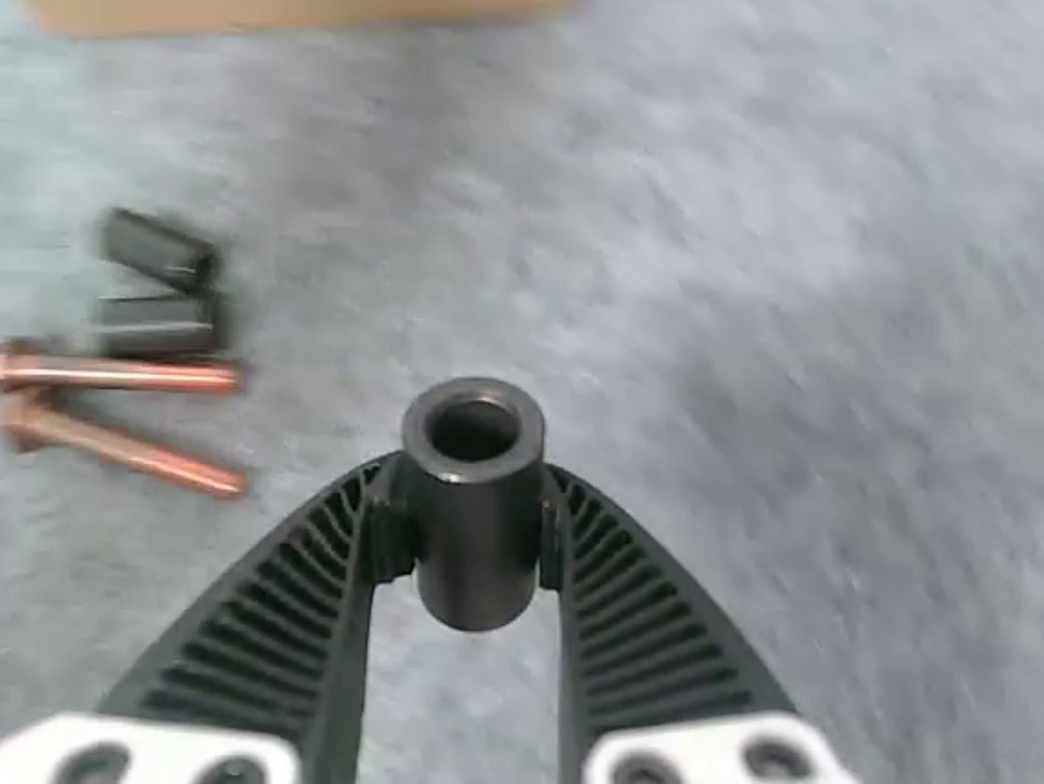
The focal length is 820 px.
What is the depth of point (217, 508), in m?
0.238
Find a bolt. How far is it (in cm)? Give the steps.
Location: (30, 421)
Endpoints: (1, 411), (199, 458)
Size in the image = sqrt((199 - 1)^2 + (458 - 411)^2) = 204 px
True size: about 5.7 cm
Distance from the camera = focal length * true size / size in the image = 820 * 5.7 / 204 = 22.9 cm
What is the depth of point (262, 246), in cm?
26.2
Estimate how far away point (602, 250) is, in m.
0.253
